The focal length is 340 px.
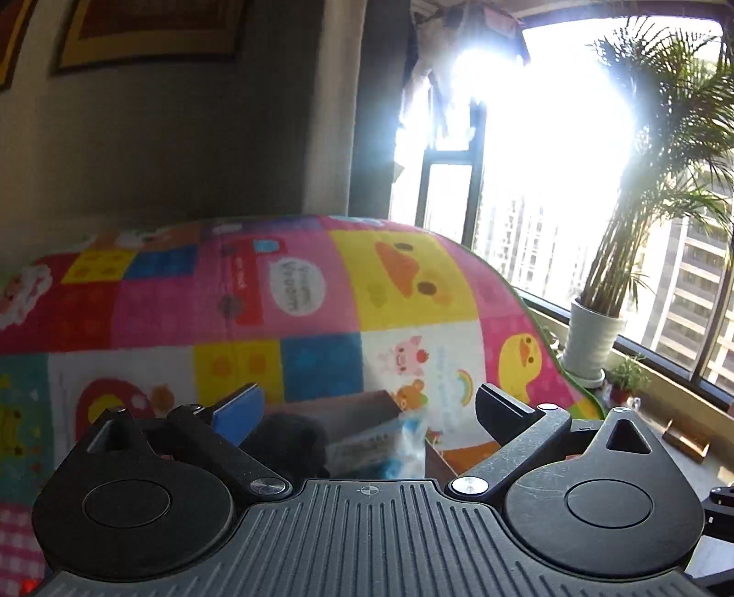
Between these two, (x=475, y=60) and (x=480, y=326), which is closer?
(x=480, y=326)

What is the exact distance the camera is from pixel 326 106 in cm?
55.9

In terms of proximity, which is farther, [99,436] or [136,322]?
[136,322]

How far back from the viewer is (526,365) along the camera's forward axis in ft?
1.79

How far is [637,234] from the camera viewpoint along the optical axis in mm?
1251

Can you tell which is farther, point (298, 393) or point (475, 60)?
point (475, 60)

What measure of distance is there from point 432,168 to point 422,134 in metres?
0.36

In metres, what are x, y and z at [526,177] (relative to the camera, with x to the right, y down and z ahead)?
(1.134, -0.897, 2.146)

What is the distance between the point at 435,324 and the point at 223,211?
911 millimetres

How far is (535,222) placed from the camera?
2.17 m

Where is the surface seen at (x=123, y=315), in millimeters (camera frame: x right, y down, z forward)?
(-280, 14, 323)

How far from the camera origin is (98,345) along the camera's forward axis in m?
0.30

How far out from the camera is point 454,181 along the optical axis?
279.5cm

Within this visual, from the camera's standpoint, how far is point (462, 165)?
262.6cm

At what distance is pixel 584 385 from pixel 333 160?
5.106 ft

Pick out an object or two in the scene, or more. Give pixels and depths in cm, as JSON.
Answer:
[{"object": "tall white pot", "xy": [592, 340], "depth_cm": 139.4}]

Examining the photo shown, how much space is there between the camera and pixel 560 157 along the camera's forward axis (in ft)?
6.01

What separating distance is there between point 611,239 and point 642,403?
0.88 m
